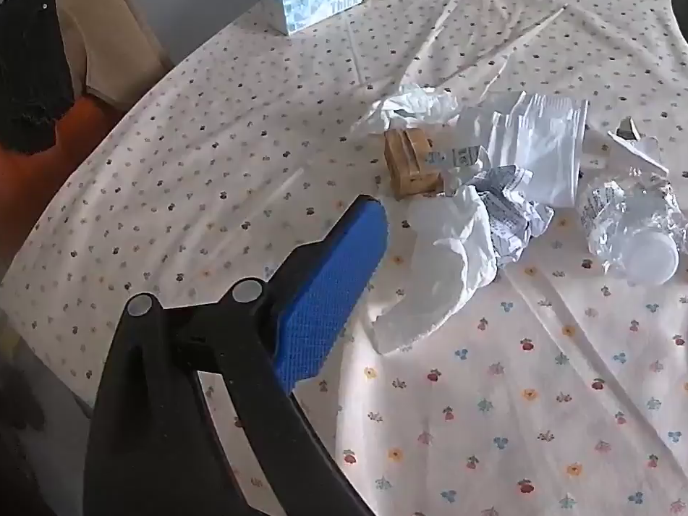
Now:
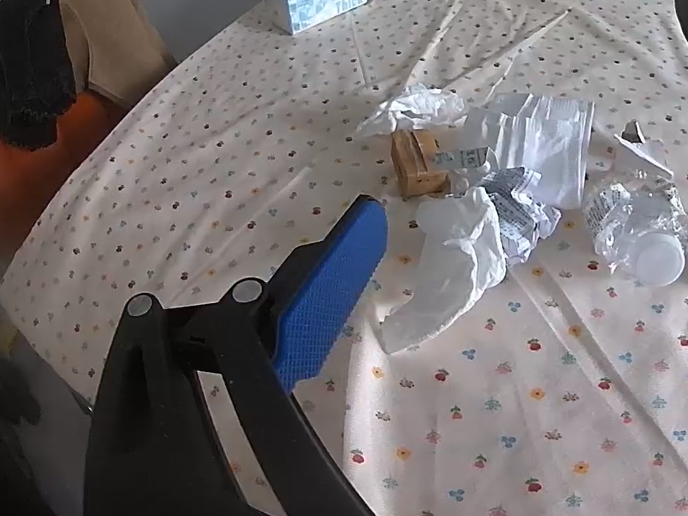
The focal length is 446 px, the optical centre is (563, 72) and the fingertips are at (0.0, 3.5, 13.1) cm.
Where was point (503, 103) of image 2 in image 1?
[496, 102]
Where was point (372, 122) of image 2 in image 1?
[366, 122]
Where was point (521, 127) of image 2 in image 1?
[514, 125]
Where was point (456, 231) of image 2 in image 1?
[446, 231]
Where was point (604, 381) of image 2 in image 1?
[598, 381]
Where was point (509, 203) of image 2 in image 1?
[501, 202]
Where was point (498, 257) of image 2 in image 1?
[489, 256]
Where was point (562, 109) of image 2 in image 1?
[556, 107]
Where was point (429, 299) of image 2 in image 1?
[421, 299]
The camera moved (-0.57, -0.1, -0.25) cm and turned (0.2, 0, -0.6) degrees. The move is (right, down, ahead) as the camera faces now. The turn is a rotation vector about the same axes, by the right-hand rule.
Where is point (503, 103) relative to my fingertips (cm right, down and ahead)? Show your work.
In image 1: (496, 102)
Lens distortion: small
Without the rotation = (496, 102) rotated by (-0.2, 0, 0.6) degrees = (496, 103)
Shift in x = 496 − 503 = -7 px, too small to triangulate
Depth ≈ 37.1 cm
Right of the camera = (x − centre x) × depth / focal length = (503 − 563) × 37.1 / 446 = -5.0 cm
Down from the camera = (y − centre y) × depth / focal length = (103 − 72) × 37.1 / 446 = 2.6 cm
Offset = (right, down, depth) − fingertips = (-5.0, 2.6, 37.1) − (0.0, 3.5, 13.1) = (-5.0, -0.9, 24.0) cm
Is that point where the fingertips would close? no
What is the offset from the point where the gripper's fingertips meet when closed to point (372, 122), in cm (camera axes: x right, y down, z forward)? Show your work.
In image 1: (366, 122)
Lens distortion: too large to triangulate
Depth ≈ 34.2 cm
Right of the camera ≈ -15.7 cm
Down from the camera ≈ 4.1 cm
Offset = (right, down, depth) − fingertips = (-15.7, 4.1, 34.2) − (0.0, 3.5, 13.1) = (-15.7, 0.6, 21.1) cm
Is that point where the fingertips would close? no
